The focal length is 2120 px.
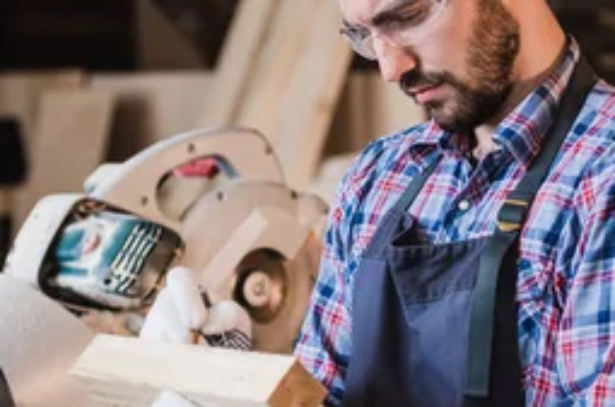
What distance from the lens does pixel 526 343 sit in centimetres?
213

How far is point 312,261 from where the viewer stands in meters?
3.27

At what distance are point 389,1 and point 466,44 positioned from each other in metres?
0.09

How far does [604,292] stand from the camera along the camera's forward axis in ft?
6.72

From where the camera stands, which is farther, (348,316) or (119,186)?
(119,186)

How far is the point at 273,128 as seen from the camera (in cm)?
523

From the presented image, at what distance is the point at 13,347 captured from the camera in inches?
113

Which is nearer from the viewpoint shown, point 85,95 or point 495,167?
point 495,167

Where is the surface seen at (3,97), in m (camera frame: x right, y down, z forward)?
(-0.97, -0.34, 6.74)

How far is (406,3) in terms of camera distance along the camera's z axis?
217 centimetres

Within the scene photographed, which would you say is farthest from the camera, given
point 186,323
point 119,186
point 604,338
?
point 119,186

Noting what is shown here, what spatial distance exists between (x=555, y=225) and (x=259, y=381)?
14.3 inches

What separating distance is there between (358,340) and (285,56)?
10.3ft

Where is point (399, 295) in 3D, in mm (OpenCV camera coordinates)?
(96, 96, 2217)

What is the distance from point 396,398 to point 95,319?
36.1 inches

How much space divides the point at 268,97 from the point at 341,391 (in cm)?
298

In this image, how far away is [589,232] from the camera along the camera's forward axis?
2077 mm

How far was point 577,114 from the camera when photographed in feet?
7.23

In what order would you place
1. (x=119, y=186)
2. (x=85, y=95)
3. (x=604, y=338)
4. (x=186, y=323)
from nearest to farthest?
1. (x=604, y=338)
2. (x=186, y=323)
3. (x=119, y=186)
4. (x=85, y=95)

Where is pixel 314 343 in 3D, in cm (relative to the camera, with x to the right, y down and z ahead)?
(1, 16, 241)

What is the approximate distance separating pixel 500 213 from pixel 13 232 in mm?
4291

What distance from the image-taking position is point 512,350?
2.12 meters
